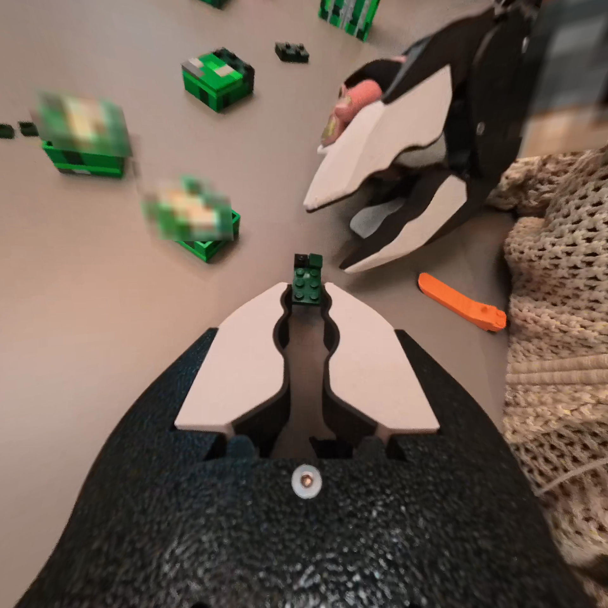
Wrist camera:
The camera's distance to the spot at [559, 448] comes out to 6.2 inches.
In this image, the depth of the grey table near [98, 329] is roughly 5.0 inches.
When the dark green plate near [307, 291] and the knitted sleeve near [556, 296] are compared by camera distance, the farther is the knitted sleeve.
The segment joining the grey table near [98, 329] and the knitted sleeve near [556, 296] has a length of 10.6 inches.
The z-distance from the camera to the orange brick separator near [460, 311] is 7.5 inches.
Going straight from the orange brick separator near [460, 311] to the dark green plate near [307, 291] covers 5.0 inches.
